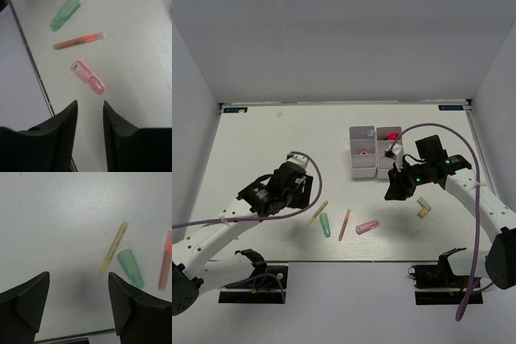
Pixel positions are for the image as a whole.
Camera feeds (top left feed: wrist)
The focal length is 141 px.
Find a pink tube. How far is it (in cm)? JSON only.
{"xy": [88, 77], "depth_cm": 28.8}
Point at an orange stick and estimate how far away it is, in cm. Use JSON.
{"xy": [78, 40], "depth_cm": 29.0}
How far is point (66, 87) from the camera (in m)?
0.32
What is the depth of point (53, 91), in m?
0.33
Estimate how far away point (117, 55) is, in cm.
27.1
